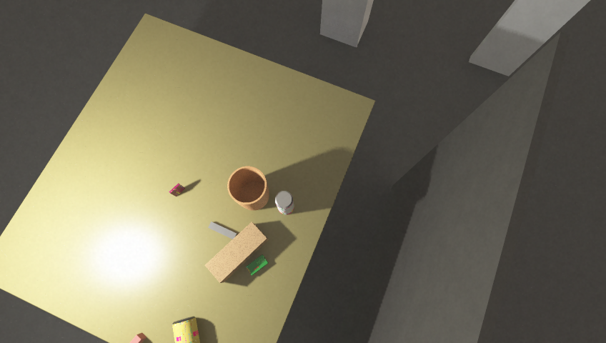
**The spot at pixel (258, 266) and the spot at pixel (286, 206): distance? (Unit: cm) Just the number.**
22

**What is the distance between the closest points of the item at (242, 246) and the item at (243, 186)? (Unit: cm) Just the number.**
4

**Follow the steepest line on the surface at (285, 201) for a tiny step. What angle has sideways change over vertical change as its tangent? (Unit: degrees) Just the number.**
90

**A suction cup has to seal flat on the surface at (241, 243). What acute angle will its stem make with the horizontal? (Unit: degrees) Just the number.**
90

